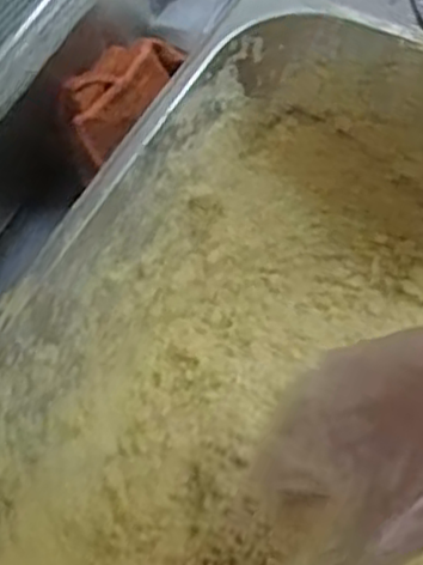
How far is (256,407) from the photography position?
48.2cm

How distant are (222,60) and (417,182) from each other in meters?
0.149

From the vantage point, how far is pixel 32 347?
0.429m

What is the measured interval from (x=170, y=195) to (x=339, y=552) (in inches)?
8.65

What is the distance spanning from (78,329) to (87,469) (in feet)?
0.274

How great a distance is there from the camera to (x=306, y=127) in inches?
21.27

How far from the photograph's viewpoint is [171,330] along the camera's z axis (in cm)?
51.6

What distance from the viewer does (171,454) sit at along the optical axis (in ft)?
1.574

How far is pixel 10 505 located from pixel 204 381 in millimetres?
118

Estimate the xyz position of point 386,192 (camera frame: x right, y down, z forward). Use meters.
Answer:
(0.108, -0.056, 0.546)

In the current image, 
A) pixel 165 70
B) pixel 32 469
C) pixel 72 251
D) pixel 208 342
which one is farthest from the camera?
pixel 165 70

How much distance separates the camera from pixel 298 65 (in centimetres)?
51.1

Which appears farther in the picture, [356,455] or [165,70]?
[165,70]

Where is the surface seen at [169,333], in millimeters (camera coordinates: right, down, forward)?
(-24, 28, 516)

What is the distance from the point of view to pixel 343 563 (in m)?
0.339

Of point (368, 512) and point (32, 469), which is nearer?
point (368, 512)

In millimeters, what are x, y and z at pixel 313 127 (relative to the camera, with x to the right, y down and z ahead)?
(63, -95, 540)

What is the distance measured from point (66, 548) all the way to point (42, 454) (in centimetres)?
4.8

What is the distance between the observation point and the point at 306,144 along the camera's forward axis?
542mm

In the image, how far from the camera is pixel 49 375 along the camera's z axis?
0.449 m

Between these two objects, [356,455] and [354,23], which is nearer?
[356,455]

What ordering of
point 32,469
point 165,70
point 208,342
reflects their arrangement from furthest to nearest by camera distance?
point 165,70 > point 208,342 > point 32,469
